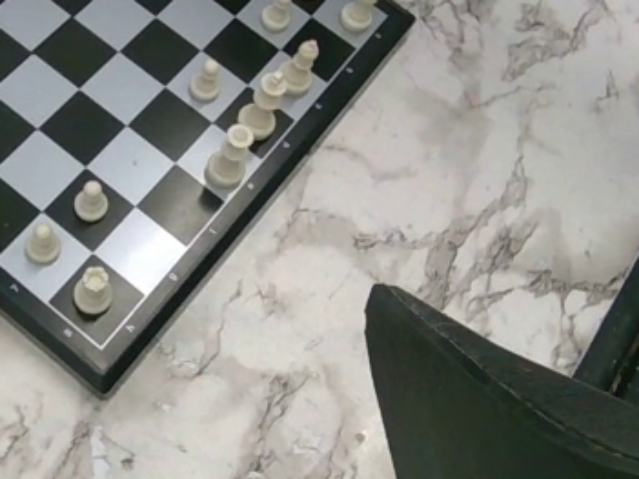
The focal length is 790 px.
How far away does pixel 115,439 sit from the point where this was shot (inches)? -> 13.6 in.
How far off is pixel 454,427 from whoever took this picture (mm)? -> 112 mm.
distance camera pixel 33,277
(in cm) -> 34.4 cm.
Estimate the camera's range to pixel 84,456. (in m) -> 0.339 m.
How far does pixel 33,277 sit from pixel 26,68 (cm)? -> 11.3 cm.
